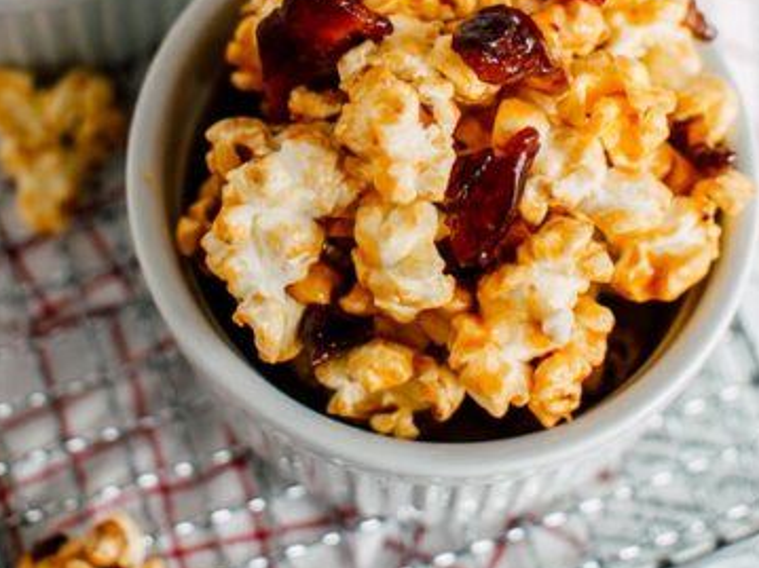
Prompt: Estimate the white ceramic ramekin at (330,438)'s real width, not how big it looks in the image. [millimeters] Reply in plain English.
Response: 93 millimeters or so.

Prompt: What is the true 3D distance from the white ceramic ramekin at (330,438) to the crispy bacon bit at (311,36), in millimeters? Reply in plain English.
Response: The distance is about 61 millimeters.

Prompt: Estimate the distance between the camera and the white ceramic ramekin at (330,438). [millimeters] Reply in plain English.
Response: Close to 407 millimeters.

